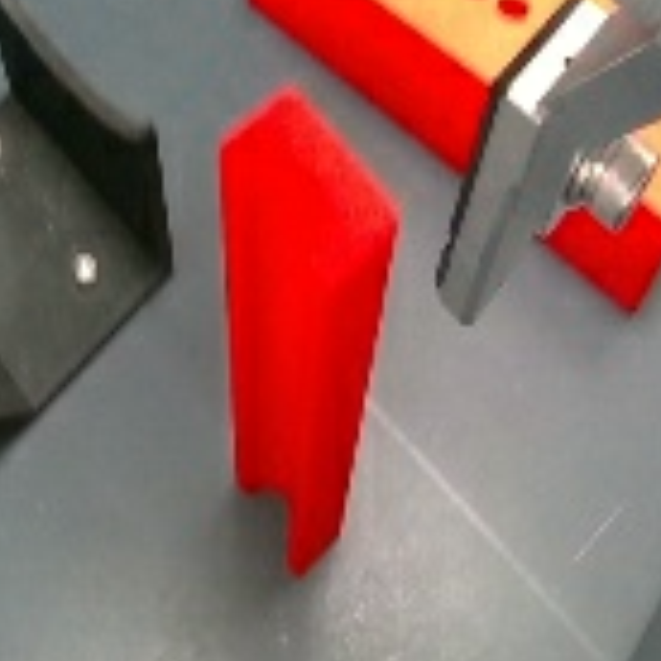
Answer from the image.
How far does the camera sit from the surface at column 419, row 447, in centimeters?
About 31.2 centimeters.

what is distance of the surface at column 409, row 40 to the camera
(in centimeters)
About 34.0 centimeters.

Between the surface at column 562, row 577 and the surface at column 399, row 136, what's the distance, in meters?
About 0.168 meters.

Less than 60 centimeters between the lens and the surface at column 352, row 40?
Yes.

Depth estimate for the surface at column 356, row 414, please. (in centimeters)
About 22.1 centimeters.

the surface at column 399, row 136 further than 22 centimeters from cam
Yes.

